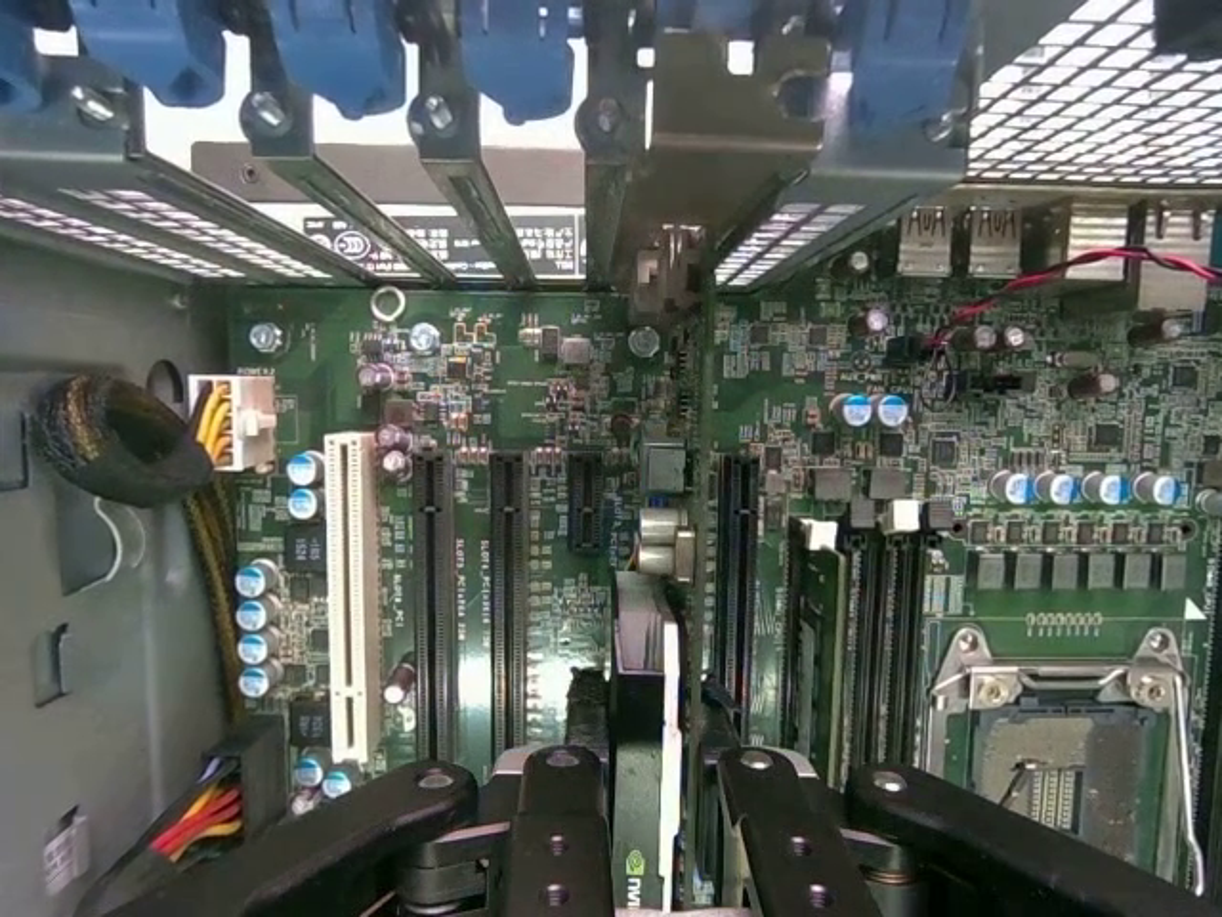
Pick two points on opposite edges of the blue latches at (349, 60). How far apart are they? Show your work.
Real size ~ 1.3 cm
Edges: (281, 60), (405, 60)
Size in the image = 405 - 281 = 124 px
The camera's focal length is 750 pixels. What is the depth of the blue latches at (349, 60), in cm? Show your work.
Distance from the camera = focal length * real size / size in the image = 750 * 1.3 / 124 = 7.9 cm
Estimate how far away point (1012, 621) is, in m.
0.210
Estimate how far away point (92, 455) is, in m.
0.137
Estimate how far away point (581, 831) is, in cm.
8.6
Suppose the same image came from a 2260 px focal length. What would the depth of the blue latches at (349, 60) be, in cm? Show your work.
Distance from the camera = focal length * real size / size in the image = 2260 * 1.3 / 124 = 23.7 cm
